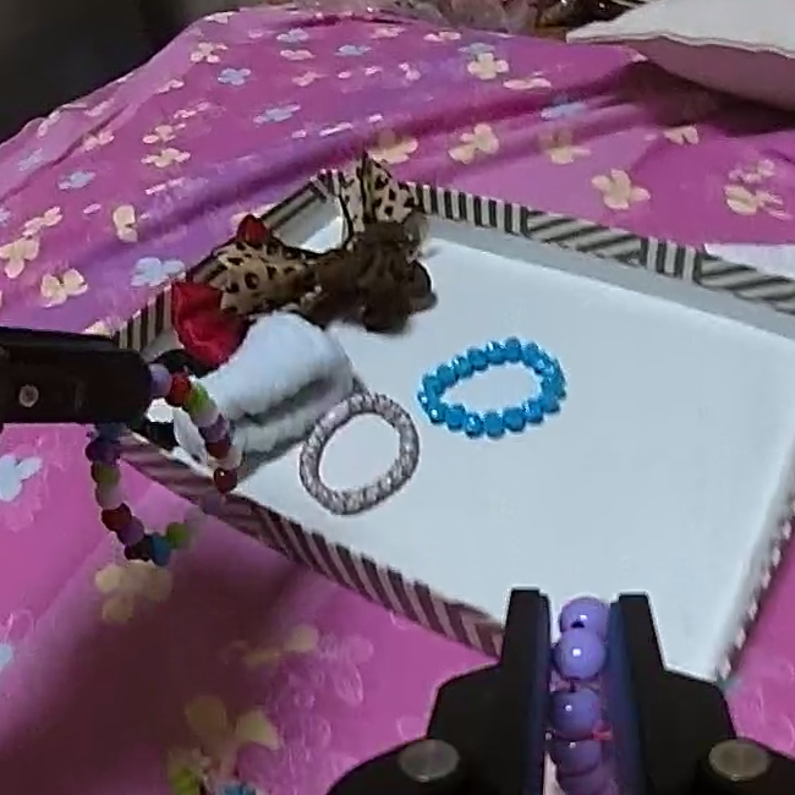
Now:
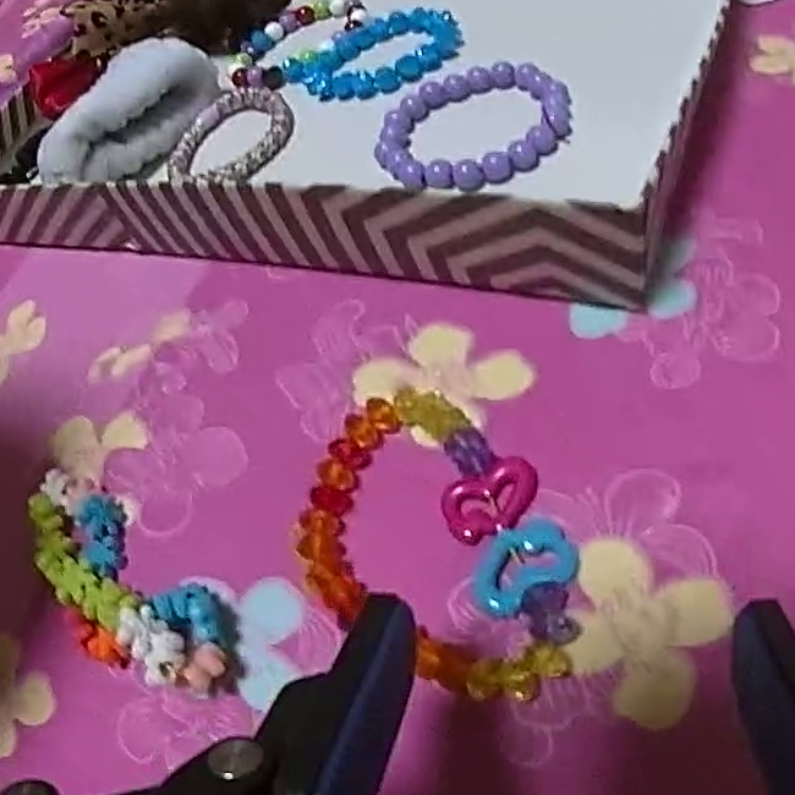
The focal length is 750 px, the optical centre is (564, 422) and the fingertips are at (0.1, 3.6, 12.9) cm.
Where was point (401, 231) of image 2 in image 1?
[488, 629]
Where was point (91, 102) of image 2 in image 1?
[235, 379]
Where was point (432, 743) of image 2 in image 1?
out of view
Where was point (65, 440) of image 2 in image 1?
[198, 714]
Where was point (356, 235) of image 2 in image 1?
[455, 623]
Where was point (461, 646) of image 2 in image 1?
out of view
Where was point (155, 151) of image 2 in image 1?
[288, 434]
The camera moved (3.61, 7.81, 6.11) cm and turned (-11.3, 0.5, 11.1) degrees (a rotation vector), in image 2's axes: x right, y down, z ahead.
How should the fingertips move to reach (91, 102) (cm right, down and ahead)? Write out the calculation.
In image 1: (235, 379)
Lens distortion: too large to triangulate
Depth: about 23.2 cm
Right of the camera: about -18.6 cm
Down from the camera: about -12.6 cm
From the fingertips = (right, down, depth) - fingertips = (-18.6, -12.6, 23.2) - (0.1, 3.6, 12.9) = (-18.7, -16.2, 10.3) cm
Would the fingertips close on that exact spot? no
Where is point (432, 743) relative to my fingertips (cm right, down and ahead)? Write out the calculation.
In image 1: out of view, so can't triangulate
Depth: about 14.2 cm
Right of the camera: about -2.7 cm
Down from the camera: about 6.6 cm
From the fingertips = (right, down, depth) - fingertips = (-2.7, 6.6, 14.2) - (0.1, 3.6, 12.9) = (-2.8, 3.0, 1.3) cm
Would the fingertips close on that exact spot? no
